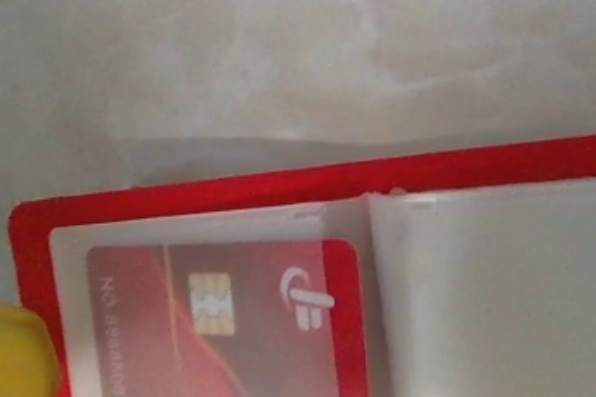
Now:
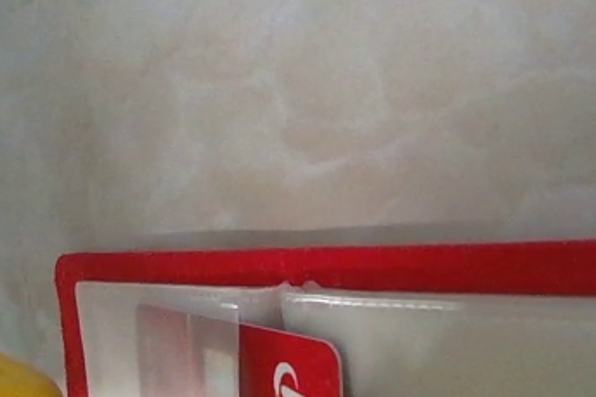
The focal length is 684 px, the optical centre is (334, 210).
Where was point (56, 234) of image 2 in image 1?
[60, 153]
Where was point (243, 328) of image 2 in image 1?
[324, 238]
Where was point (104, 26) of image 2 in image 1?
out of view
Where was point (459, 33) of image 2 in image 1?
out of view
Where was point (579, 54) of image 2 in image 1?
out of view
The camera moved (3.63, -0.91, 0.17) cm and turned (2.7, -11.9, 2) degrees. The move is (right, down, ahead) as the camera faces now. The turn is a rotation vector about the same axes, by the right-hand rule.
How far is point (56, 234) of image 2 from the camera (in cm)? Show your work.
Match in image 1: (60, 153)
Lens distortion: small
With the camera's turn undone = (60, 153) rotated by (-2.7, 11.9, -2) degrees = (214, 194)
Parallax in x = 214 - 56 = 158 px
Pixels from centre = 214 - 334 = -120 px
Depth = (focal length * move right - pixels from centre * move ahead) / parallax = (684 * 3.63 - (-120) * 0.17) / 158 = (2482.92 - (-20.4)) / 158 = 2503.32 / 158 = 15.8 cm
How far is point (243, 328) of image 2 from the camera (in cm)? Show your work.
Match in image 1: (324, 238)
Lens distortion: small
With the camera's turn undone = (324, 238) rotated by (-2.7, 11.9, -2) degrees = (470, 269)
Parallax in x = 470 - 243 = 227 px
Pixels from centre = 470 - 334 = 136 px
Depth = (focal length * move right - pixels from centre * move ahead) / parallax = (684 * 3.63 - 136 * 0.17) / 227 = (2482.92 - 23.12) / 227 = 2459.8 / 227 = 10.8 cm
